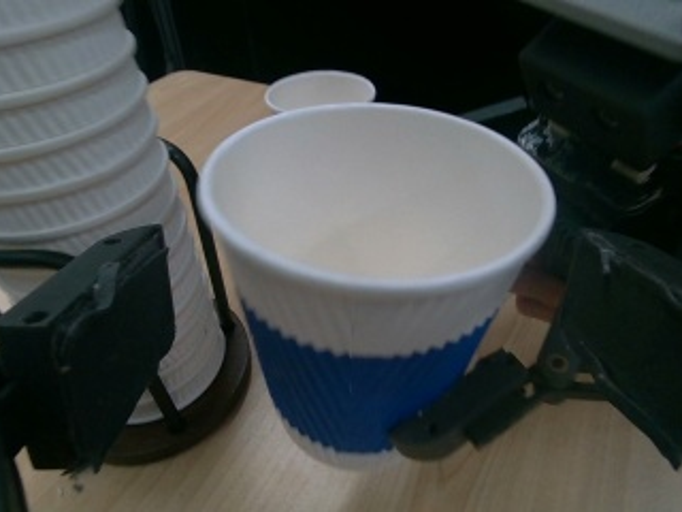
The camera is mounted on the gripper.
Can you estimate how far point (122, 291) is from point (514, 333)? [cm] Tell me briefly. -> A straight line from point (514, 333) to point (122, 291) would be 25.2 cm long.
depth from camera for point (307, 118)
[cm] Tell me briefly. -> From the lens, point (307, 118) is about 12.9 cm away.
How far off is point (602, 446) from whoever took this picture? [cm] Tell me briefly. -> The camera sees point (602, 446) at a depth of 22.9 cm.
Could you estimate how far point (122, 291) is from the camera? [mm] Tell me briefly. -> Point (122, 291) has a depth from the camera of 77 mm.
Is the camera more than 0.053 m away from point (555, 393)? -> yes
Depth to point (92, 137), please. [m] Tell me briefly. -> From the lens, point (92, 137) is about 0.145 m away.
